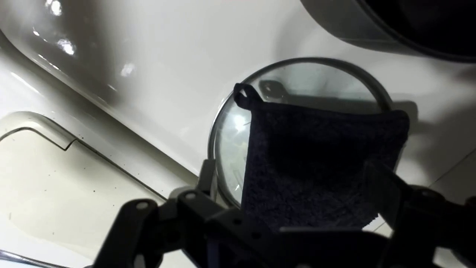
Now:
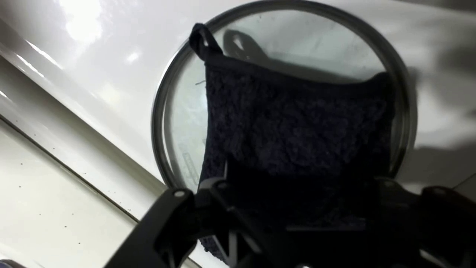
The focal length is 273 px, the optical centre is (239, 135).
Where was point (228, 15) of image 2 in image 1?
[261, 71]
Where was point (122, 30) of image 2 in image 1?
[188, 84]
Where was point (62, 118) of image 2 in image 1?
[142, 149]
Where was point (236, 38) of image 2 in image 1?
[267, 86]
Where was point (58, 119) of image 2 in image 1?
[140, 150]
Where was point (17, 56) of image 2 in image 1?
[110, 108]
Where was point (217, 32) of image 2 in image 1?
[254, 82]
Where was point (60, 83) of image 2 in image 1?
[142, 125]
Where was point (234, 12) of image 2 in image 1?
[265, 69]
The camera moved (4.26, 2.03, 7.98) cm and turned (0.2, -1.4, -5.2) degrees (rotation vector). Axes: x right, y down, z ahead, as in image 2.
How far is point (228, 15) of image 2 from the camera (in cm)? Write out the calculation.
In image 1: (261, 71)
Lens distortion: small
Corrected for the turn = (261, 71) rotated by (-0.2, 1.4, 5.2) degrees = (273, 74)
Parallax in y = 74 - 15 = 59 px
Pixels from centre = 74 - 135 = -61 px
Depth = (focal length * move down - pixels from centre * move ahead) / parallax = (273 * 2.03 - (-61) * 7.98) / 59 = (554.19 - (-486.78)) / 59 = 1040.97 / 59 = 17.6 cm
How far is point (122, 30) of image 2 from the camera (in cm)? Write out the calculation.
In image 1: (188, 84)
Lens distortion: small
Corrected for the turn = (188, 84) rotated by (-0.2, 1.4, 5.2) degrees = (200, 81)
Parallax in x = 200 - 122 = 78 px
Pixels from centre = 200 - 239 = -39 px
Depth = (focal length * move right - pixels from centre * move ahead) / parallax = (273 * 4.26 - (-39) * 7.98) / 78 = (1162.98 - (-311.22)) / 78 = 1474.2 / 78 = 18.9 cm
